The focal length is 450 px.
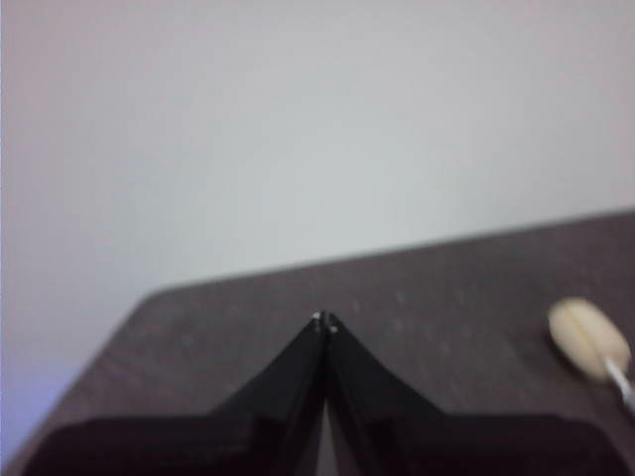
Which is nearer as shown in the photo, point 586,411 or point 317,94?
point 586,411

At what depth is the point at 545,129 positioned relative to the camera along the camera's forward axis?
2.484 ft

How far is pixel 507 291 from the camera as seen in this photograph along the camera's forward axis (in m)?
0.61

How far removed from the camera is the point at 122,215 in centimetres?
78.2

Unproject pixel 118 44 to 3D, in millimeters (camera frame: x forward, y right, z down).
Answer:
(689, -314, -297)

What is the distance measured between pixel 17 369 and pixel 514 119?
1023mm

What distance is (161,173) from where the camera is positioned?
0.76 meters

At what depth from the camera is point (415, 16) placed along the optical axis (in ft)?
2.27

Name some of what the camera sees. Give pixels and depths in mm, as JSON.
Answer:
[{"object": "cup brush", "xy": [587, 338], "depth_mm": 420}]

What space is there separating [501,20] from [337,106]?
0.921 feet

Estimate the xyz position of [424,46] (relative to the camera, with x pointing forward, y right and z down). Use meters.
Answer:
(0.706, 0.155, -0.301)

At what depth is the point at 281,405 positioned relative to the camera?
3.25 inches

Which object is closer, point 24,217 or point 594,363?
point 594,363

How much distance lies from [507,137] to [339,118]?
0.28m

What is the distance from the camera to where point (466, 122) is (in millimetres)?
749

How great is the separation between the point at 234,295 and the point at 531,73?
603mm

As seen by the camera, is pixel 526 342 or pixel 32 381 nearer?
pixel 526 342

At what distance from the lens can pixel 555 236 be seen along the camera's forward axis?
0.75 metres
